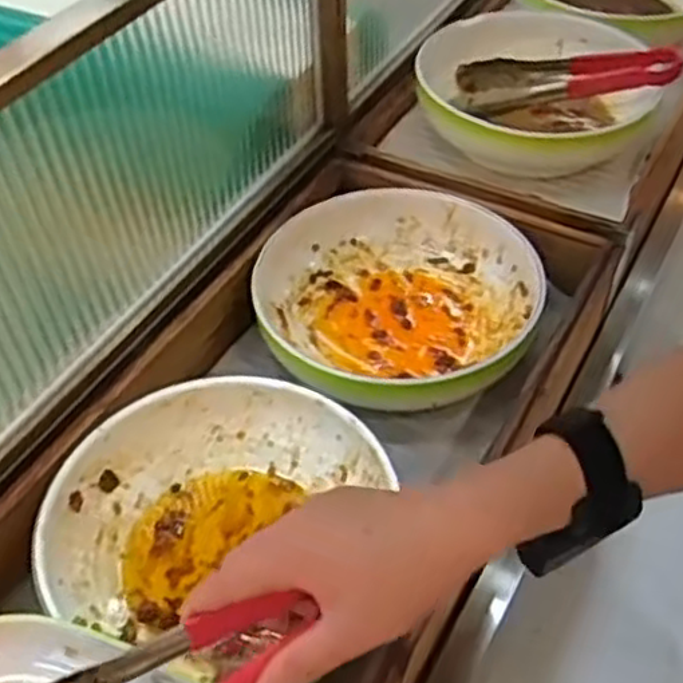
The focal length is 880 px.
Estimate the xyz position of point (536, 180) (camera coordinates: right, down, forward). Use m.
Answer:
(0.196, -0.161, 0.881)

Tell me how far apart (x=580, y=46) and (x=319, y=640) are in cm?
77.0

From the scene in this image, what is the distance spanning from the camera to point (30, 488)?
1.997 feet

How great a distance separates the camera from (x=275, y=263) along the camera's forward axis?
811 mm

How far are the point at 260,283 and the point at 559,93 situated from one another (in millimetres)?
369

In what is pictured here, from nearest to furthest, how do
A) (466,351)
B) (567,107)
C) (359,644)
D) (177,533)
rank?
(359,644) < (177,533) < (466,351) < (567,107)

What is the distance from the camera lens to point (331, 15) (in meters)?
0.811

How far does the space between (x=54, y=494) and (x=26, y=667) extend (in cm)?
14.6

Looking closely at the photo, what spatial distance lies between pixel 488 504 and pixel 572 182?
54.2 cm

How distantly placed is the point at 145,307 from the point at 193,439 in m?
0.119

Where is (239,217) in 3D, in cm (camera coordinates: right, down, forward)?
(-9.3, -11.2, 80.0)

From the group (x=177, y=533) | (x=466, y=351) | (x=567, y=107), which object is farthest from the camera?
(x=567, y=107)

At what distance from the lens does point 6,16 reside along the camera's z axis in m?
0.975

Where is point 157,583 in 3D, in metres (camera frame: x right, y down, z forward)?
(-0.130, 0.171, 0.618)

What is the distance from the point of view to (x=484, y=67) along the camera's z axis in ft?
3.126

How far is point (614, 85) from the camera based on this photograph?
88.4 centimetres

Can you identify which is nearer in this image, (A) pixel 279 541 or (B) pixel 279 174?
(A) pixel 279 541

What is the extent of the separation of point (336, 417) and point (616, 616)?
335mm

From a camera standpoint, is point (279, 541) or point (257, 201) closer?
point (279, 541)

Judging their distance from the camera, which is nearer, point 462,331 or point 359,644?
point 359,644

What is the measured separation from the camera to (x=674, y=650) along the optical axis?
75.9 cm

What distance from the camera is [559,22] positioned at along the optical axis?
972 mm

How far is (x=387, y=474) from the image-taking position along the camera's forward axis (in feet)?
2.037
